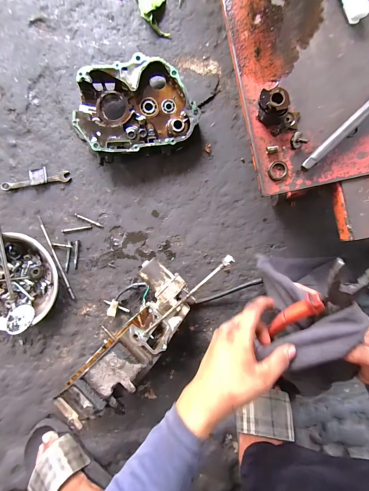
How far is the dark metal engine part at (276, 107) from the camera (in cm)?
30.3
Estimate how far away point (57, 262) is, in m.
0.510
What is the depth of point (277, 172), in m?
0.316
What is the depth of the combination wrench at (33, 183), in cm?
51.2
